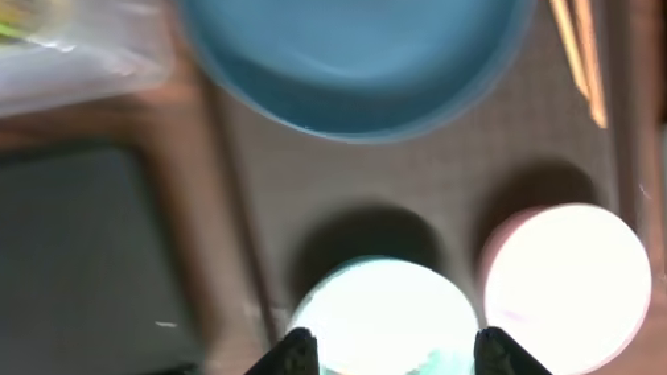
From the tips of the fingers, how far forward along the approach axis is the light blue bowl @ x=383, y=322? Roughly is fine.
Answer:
Still 6 in.
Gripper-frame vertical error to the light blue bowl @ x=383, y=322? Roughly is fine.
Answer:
Shift 6 in down.
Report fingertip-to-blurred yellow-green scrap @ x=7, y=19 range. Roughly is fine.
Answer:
Distance is 9 in.
